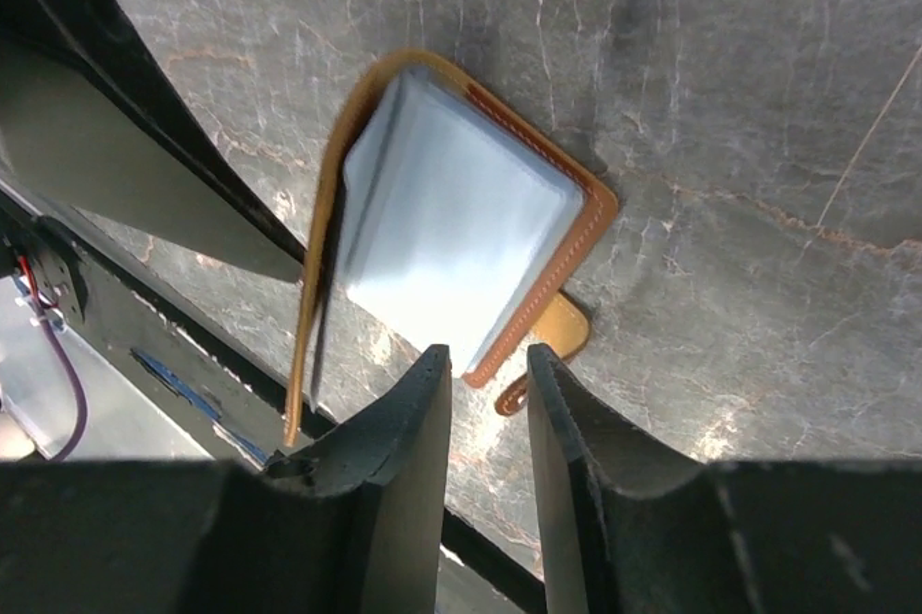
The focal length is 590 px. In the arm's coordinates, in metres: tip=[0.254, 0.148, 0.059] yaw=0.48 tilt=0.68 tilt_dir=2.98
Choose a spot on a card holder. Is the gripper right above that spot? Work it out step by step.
Card holder: at (563, 329)
Spot straight below the gripper: (581, 275)
Offset right in the picture ≈ -0.004 m
Offset up in the picture ≈ -0.021 m
Picture right, in the arm's axes = (cos(yaw), sin(yaw)) = (cos(0.48), sin(0.48)) = (0.887, 0.462)
Picture up, in the arm's axes = (-sin(yaw), cos(yaw)) = (-0.462, 0.887)
Move = offset right * picture right + offset up * picture up = -0.004 * (0.887, 0.462) + (-0.021) * (-0.462, 0.887) = (0.006, -0.020) m
New position = tip + move = (0.254, 0.148) + (0.006, -0.020) = (0.260, 0.128) m
Distance to move = sqrt(0.006^2 + (-0.020)^2) = 0.021 m
Lined up (within 0.02 m)? 0.021 >= 0.02, so no
